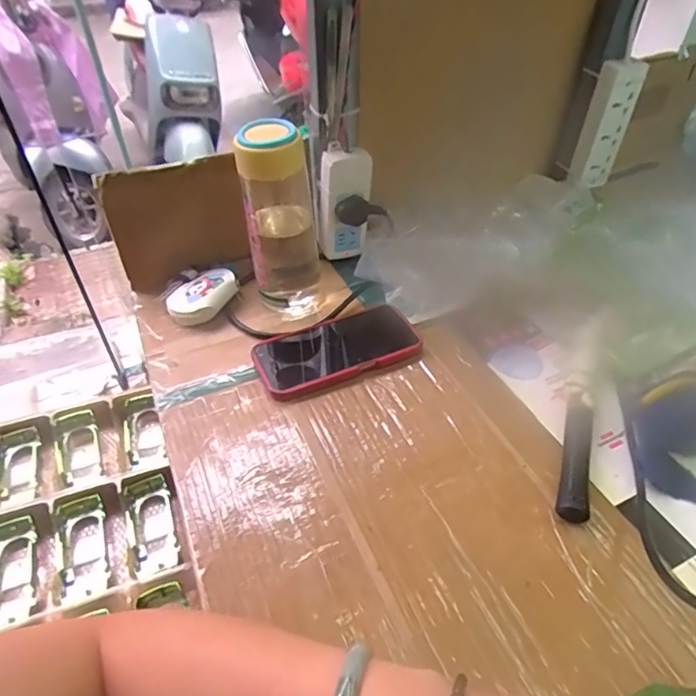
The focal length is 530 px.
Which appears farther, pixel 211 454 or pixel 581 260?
pixel 581 260

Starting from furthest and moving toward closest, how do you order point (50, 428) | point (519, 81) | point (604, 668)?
point (50, 428)
point (519, 81)
point (604, 668)

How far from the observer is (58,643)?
0.312 meters

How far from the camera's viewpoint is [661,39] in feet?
2.488

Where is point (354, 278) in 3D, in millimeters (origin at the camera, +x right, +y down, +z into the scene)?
(8, -83, 629)

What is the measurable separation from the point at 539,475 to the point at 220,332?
348 mm

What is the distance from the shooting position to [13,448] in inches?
29.71

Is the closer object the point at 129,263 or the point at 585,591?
the point at 585,591

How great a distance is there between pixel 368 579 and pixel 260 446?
14.6 cm

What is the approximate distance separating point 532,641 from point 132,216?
593mm

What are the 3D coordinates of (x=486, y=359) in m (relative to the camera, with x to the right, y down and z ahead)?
(0.143, 0.012, 0.544)

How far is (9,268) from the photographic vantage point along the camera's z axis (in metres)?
2.188

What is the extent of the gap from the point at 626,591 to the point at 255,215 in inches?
17.88

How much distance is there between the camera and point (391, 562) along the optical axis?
0.391 metres

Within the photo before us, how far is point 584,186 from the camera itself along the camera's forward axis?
745mm

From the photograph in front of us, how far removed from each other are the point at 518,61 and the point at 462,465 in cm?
52.5

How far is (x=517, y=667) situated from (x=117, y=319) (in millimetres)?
1796

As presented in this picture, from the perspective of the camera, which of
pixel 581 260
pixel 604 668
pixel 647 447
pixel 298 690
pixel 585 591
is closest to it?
pixel 298 690

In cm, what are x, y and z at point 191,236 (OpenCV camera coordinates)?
(-21.4, -15.2, 71.8)

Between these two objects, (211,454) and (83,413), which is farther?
(83,413)

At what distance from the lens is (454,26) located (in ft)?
1.972

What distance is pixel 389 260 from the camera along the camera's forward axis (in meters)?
0.626

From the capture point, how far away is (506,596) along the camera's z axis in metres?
0.376
